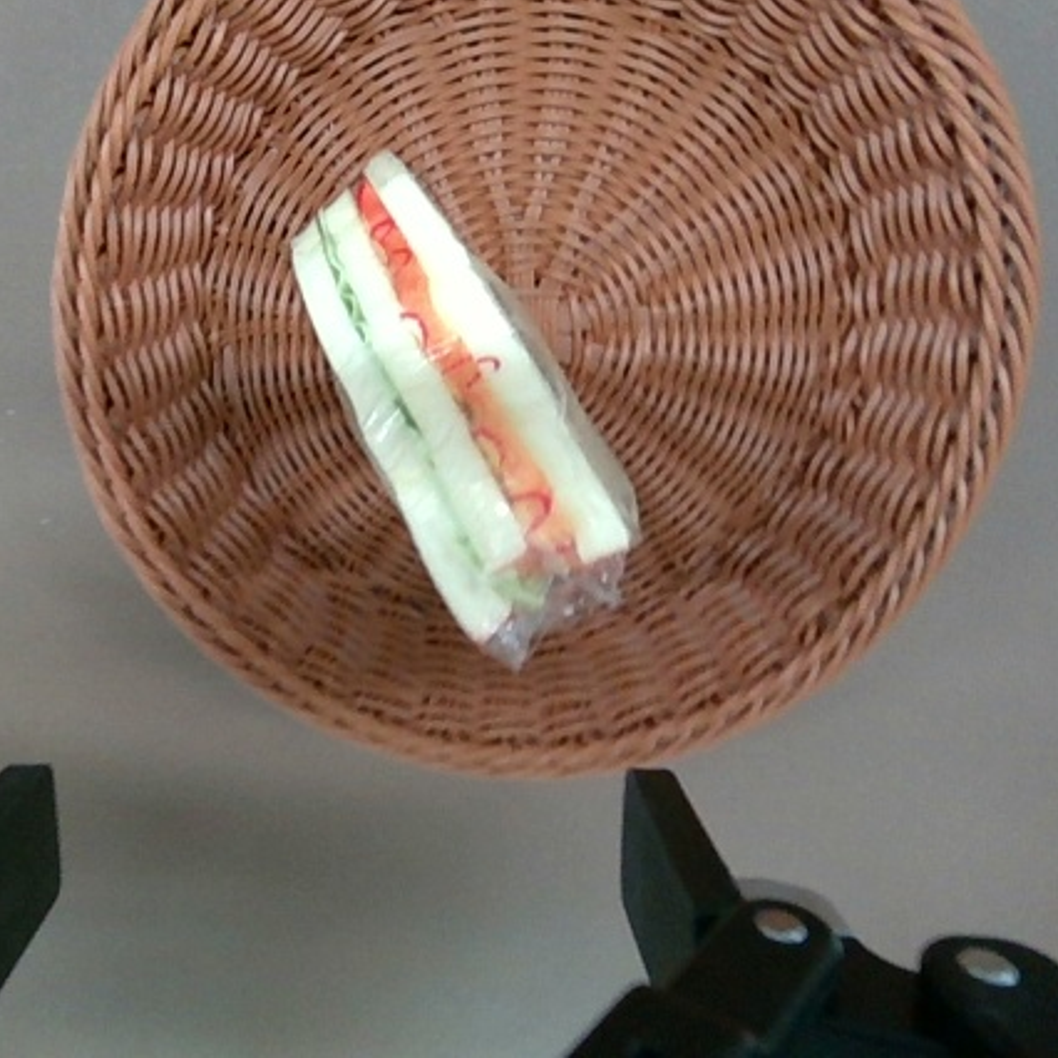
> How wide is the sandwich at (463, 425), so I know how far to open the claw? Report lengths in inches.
It's about 2.1 in across.
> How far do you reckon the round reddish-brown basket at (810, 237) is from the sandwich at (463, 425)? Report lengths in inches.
The distance is about 6.0 in.
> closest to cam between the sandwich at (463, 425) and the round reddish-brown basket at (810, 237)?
The sandwich is the nearer one.
